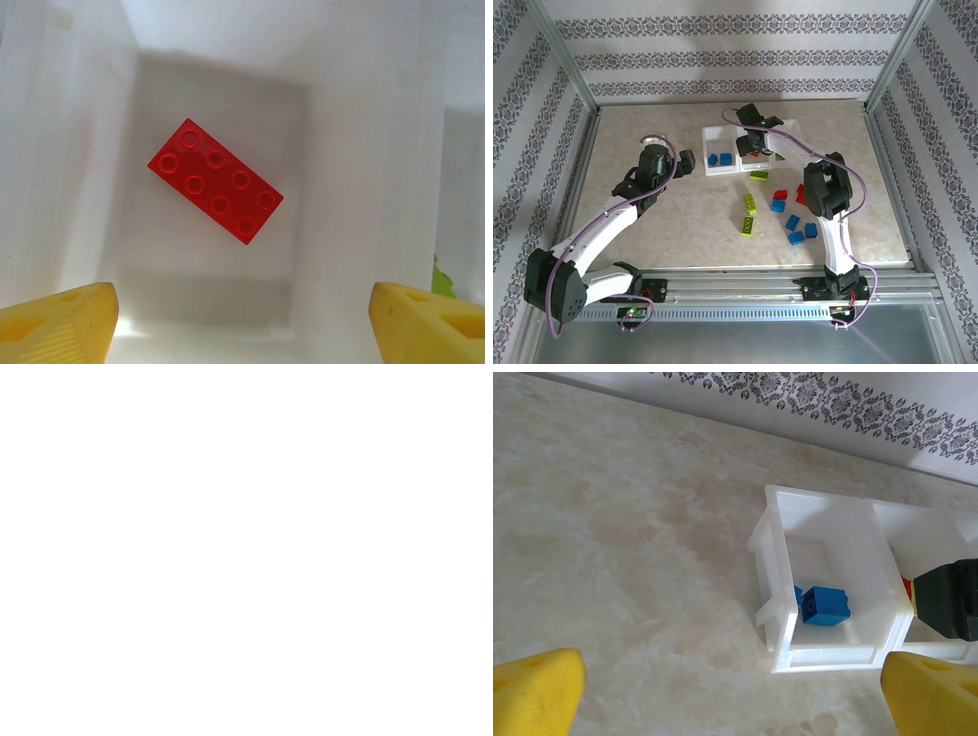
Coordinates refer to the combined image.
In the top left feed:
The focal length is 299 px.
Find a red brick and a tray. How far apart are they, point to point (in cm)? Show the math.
Red brick: at (216, 191), depth ≈ 14.6 cm
Tray: at (356, 152), depth ≈ 12.3 cm
Offset across the image ≈ 6.2 cm
Depth offset = 14.6 - 12.3 = 2.3 cm
Straight-line distance = √(offset across the image² + depth offset²) = √(6.2² + 2.3²) = 6.6 cm
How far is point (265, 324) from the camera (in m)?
0.171
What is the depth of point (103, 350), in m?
0.085
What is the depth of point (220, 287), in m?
0.168
